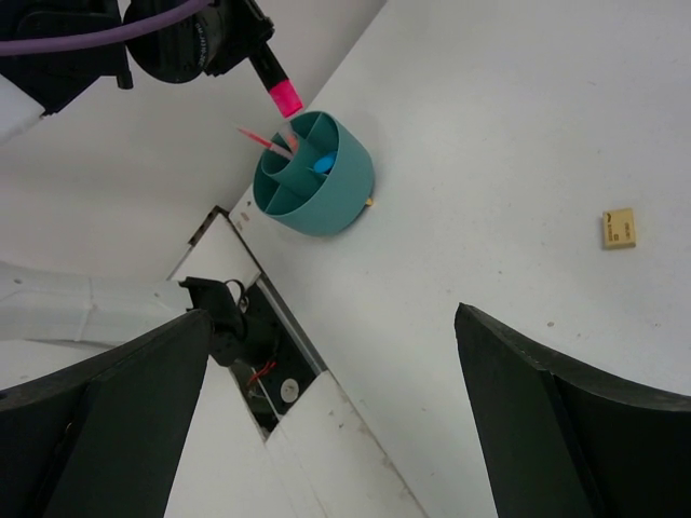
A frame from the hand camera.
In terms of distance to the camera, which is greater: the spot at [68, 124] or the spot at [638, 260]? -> the spot at [68, 124]
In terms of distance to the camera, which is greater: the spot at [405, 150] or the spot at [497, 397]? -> the spot at [405, 150]
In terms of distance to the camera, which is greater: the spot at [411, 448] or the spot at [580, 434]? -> the spot at [411, 448]
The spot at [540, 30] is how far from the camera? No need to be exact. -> Approximately 49 centimeters.
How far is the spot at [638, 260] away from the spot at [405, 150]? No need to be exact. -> 30 centimeters
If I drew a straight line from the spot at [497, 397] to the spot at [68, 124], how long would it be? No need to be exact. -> Best guess: 69 centimeters.
